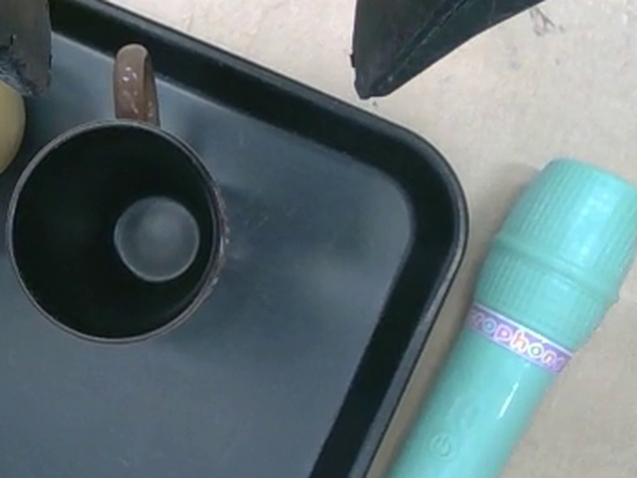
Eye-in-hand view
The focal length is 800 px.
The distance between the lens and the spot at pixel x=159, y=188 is 31.0 centimetres.
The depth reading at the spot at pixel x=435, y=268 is 30.4 centimetres.
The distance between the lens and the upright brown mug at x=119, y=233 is 31.3 centimetres.
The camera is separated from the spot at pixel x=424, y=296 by 30.1 centimetres.
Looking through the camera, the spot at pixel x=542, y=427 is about 32.2 centimetres away.
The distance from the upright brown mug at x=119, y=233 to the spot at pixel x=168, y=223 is 2.0 centimetres.
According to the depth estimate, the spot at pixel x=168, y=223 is 31.7 centimetres from the camera.
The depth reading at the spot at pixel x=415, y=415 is 31.0 centimetres.
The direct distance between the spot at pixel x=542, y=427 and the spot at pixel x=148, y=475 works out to 15.3 centimetres.
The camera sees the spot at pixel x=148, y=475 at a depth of 31.5 centimetres.
